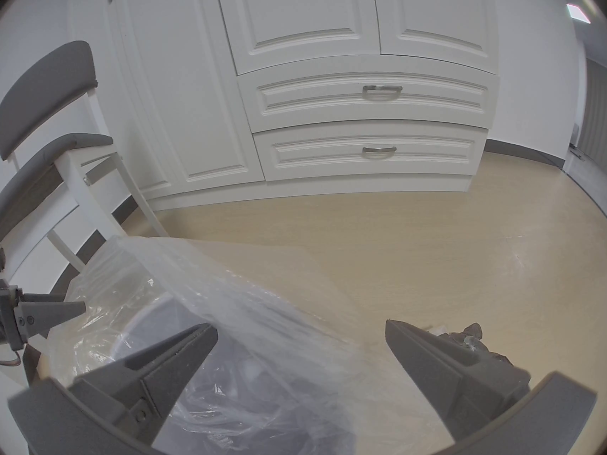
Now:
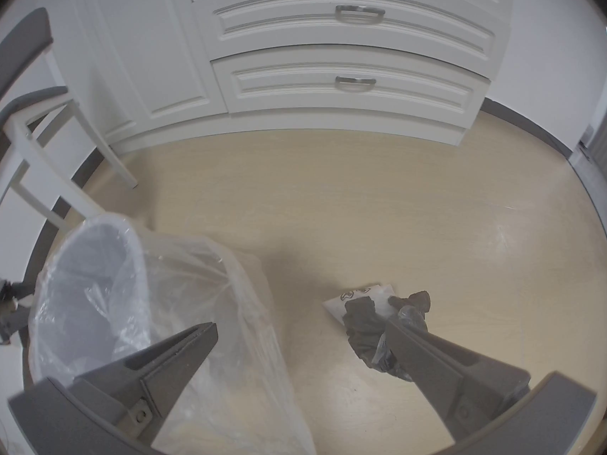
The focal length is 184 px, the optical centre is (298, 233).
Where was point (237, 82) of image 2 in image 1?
[276, 154]
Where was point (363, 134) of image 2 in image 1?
[387, 195]
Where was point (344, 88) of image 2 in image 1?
[369, 156]
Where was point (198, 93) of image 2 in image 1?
[237, 162]
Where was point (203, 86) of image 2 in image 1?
[243, 156]
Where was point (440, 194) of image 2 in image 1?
[463, 239]
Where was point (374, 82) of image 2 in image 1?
[394, 149]
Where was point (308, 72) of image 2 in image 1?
[339, 145]
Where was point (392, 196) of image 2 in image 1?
[425, 248]
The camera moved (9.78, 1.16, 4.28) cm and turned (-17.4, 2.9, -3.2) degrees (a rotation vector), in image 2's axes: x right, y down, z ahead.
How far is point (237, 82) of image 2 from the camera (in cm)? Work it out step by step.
In image 1: (276, 154)
Lens distortion: too large to triangulate
Depth ≈ 43.1 cm
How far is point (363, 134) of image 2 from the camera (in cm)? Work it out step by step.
In image 1: (387, 195)
Lens distortion: too large to triangulate
Depth ≈ 52.8 cm
